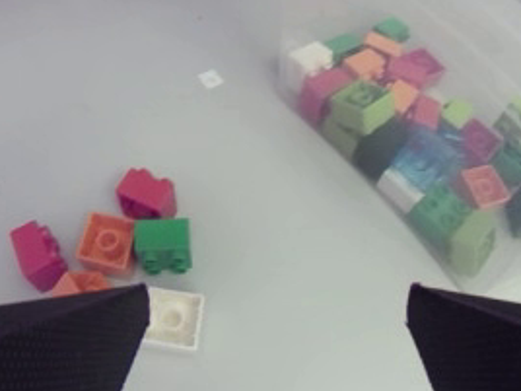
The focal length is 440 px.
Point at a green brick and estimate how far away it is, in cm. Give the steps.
Location: (160, 234)
Endpoints: (134, 247), (189, 244)
Size in pixels = sqrt((189 - 134)^2 + (247 - 244)^2) = 55 px
True size ≈ 3.1 cm
Distance from the camera = focal length * true size / size in pixels = 440 * 3.1 / 55 = 24.8 cm
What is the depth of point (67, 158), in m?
0.295
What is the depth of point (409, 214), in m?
0.292
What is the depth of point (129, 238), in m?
0.255
